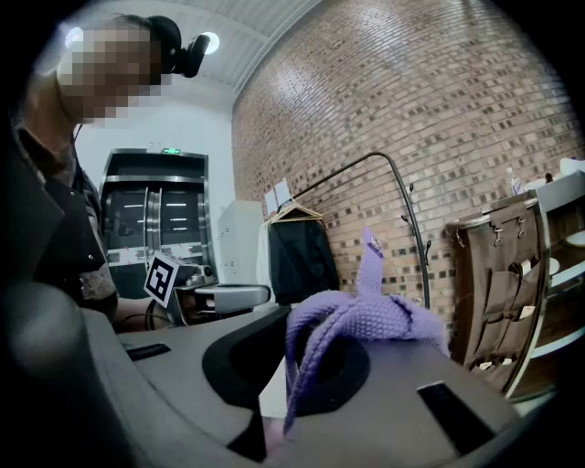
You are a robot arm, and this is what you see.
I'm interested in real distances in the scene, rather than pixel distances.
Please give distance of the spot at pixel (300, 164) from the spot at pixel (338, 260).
I'd say 101 cm.
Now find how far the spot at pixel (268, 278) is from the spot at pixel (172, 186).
Approximately 253 cm.
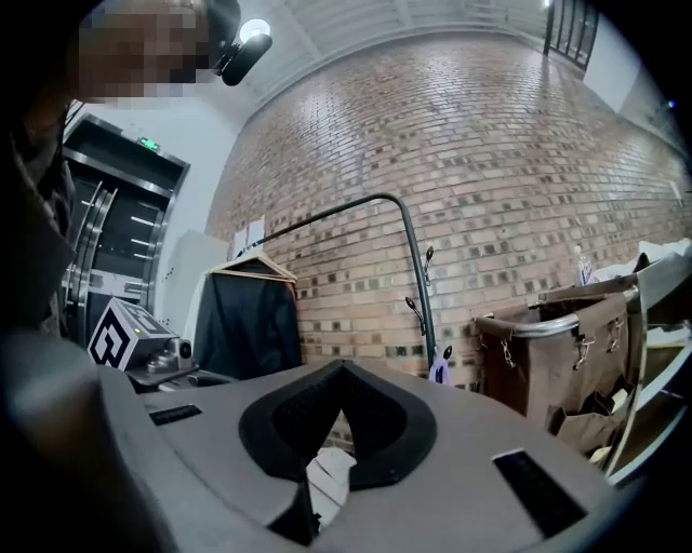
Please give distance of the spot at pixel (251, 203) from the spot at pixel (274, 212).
I'd say 43 cm.
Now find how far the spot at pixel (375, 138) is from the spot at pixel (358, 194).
Approximately 47 cm.
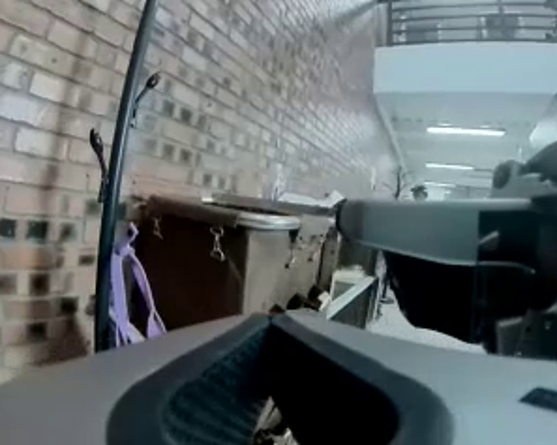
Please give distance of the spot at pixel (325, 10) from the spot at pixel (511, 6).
I'd say 347 cm.
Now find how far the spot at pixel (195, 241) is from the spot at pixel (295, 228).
Approximately 21 cm.
